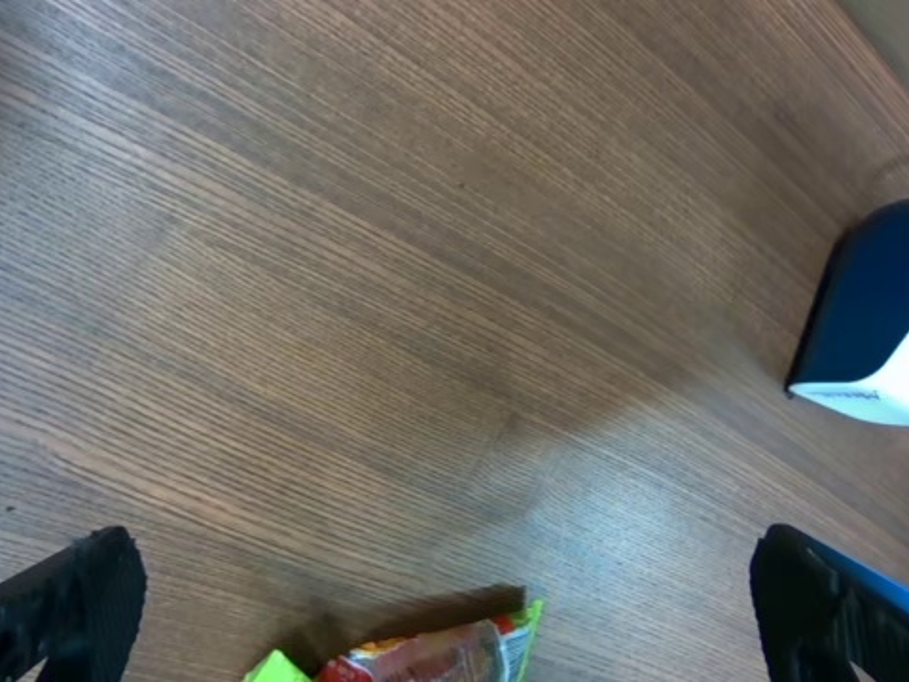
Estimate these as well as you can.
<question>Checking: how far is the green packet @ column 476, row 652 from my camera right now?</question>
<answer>Approx. 27.1 cm.</answer>
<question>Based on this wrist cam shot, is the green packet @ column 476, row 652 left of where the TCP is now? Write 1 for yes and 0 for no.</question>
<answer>0</answer>
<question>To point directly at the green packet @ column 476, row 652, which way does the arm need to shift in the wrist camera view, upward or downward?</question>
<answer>Down.</answer>
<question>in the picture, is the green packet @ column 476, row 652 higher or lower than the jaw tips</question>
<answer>Lower.</answer>
